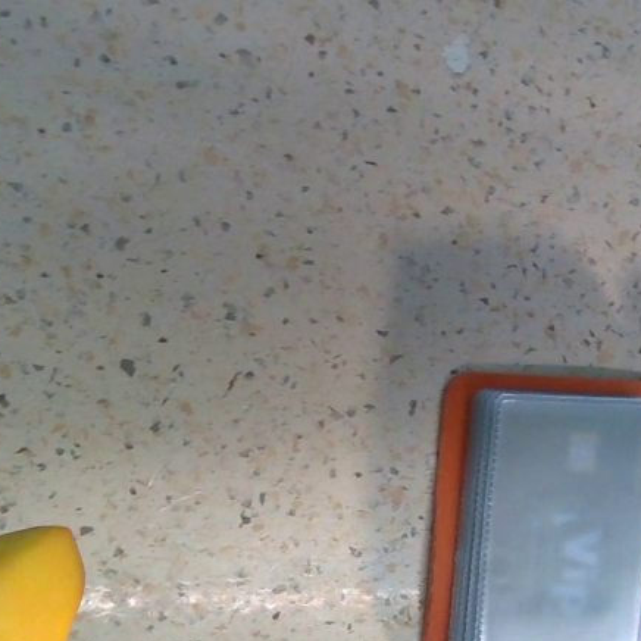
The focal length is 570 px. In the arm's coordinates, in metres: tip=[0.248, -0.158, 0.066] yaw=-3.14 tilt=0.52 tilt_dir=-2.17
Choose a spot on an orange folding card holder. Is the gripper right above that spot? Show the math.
Orange folding card holder: at (463, 385)
Spot straight below the gripper: (294, 474)
Error right in the picture ≈ 0.047 m
Error up in the picture ≈ 0.022 m
Picture right, in the arm's axes = (cos(yaw), sin(yaw)) = (cos(-3.14), sin(-3.14)) = (-1.000, -0.002)
Picture up, in the arm's axes = (-sin(yaw), cos(yaw)) = (0.002, -1.000)
Move = error right · picture right + error up · picture up = 0.047 · (-1.000, -0.002) + 0.022 · (0.002, -1.000) = (-0.047, -0.022) m
New position = tip + move = (0.248, -0.158) + (-0.047, -0.022) = (0.201, -0.180) m
Distance to move = √((-0.047)² + (-0.022)²) = 0.052 m
Lined up (within 0.02 m)? 0.052 ≥ 0.02, so no
